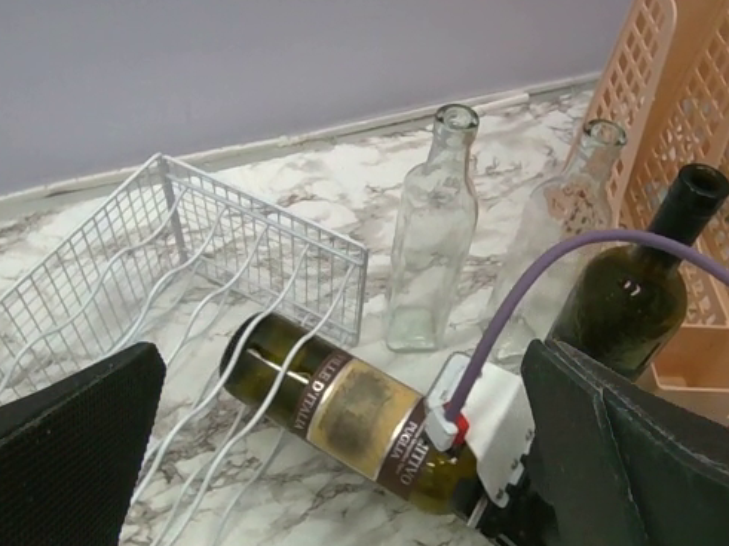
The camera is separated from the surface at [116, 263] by 65.3 centimeters.
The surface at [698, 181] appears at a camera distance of 35.8 centimeters.
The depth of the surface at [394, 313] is 57.2 centimeters.
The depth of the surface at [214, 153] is 76.4 centimeters.
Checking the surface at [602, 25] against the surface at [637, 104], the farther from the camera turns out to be the surface at [602, 25].
